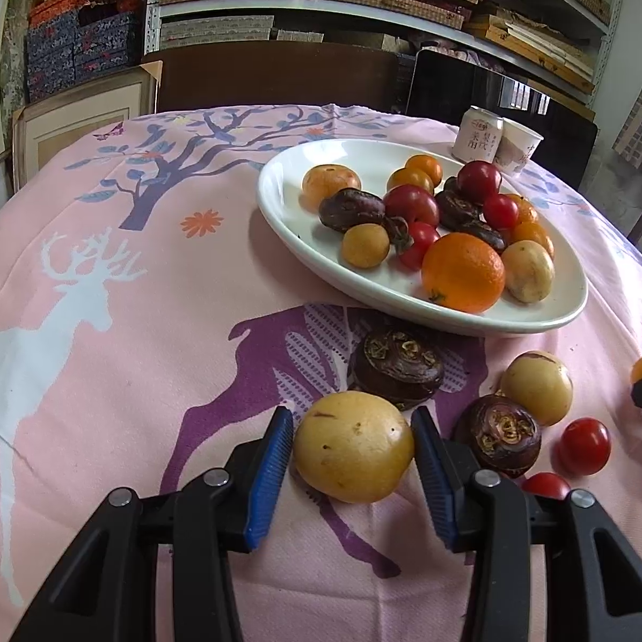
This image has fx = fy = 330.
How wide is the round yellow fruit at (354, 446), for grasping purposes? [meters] About 0.041 m.
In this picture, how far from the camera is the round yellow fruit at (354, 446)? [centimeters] About 10.1 cm.
